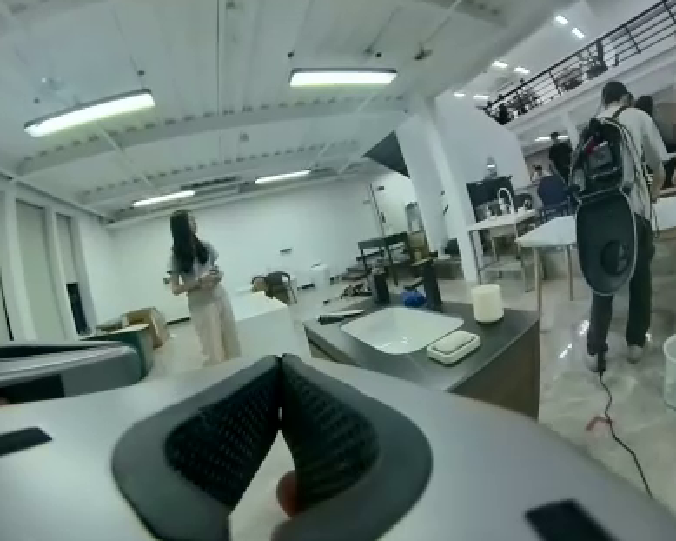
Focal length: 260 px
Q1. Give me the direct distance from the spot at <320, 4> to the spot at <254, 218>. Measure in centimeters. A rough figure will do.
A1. 400 cm

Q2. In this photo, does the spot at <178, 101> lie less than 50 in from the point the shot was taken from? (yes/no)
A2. no

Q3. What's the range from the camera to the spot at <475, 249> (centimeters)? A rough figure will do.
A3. 366 cm

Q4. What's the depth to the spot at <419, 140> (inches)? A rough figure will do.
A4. 170 in

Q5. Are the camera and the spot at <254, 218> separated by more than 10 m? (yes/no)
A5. no

